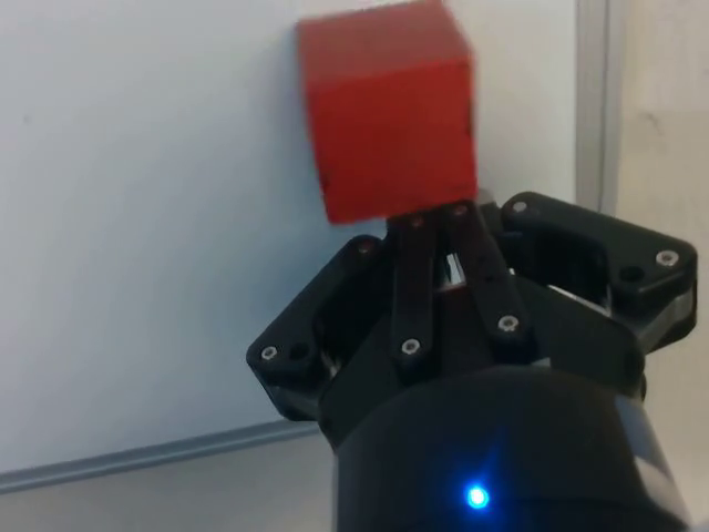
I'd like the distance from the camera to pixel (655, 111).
approximately 26.8 cm

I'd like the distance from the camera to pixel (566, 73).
approximately 25.2 cm

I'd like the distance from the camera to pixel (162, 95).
approximately 24.5 cm

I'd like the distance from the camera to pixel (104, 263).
approximately 29.2 cm

